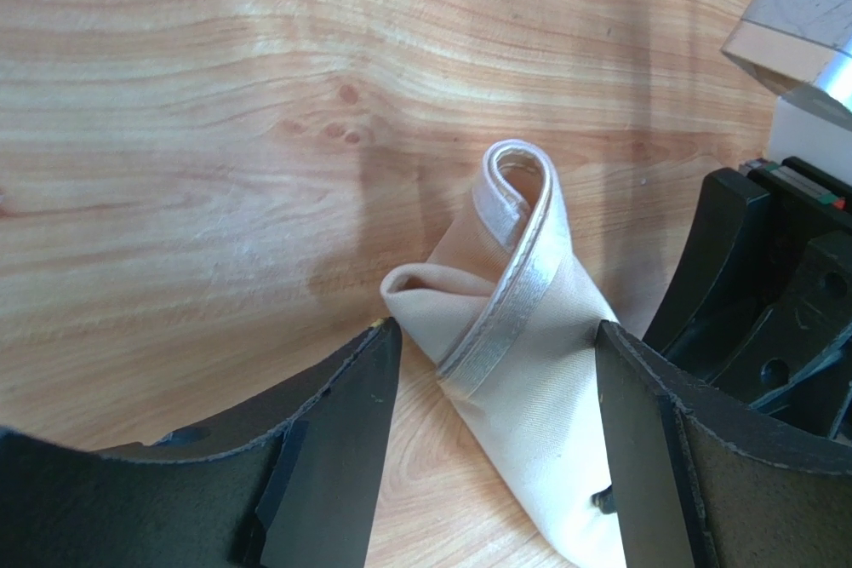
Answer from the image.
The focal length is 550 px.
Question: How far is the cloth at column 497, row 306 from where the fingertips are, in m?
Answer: 0.017

